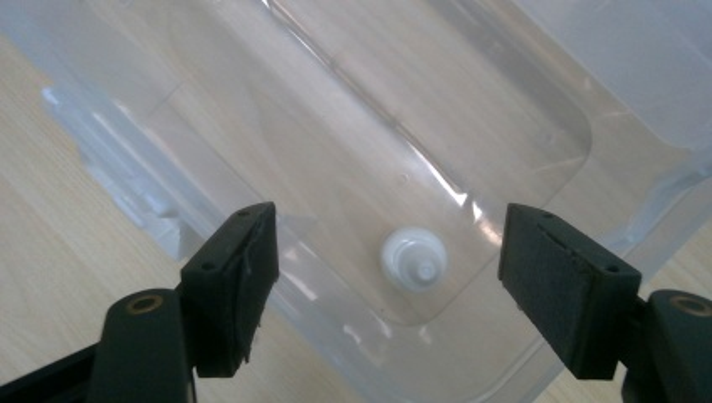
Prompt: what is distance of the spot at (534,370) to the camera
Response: 21.7 centimeters

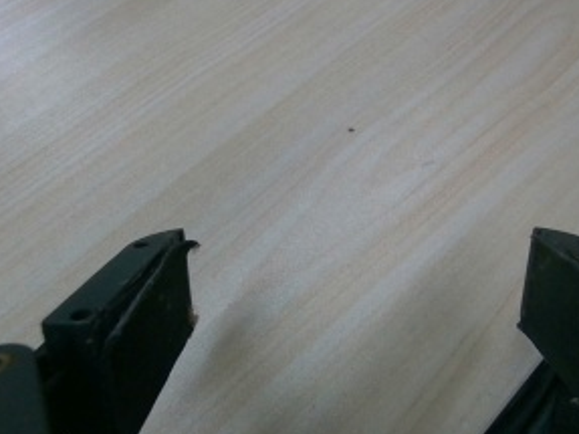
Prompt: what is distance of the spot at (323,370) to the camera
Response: 11.3 centimeters

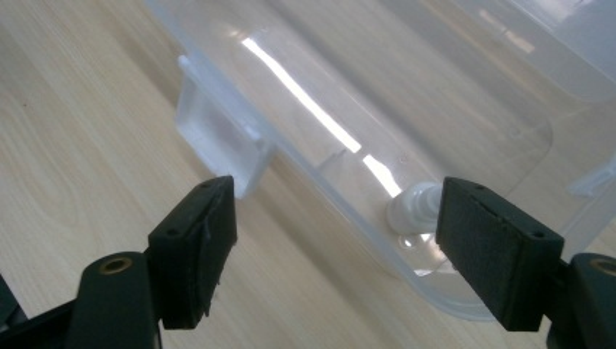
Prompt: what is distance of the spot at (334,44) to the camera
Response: 26.8 centimeters

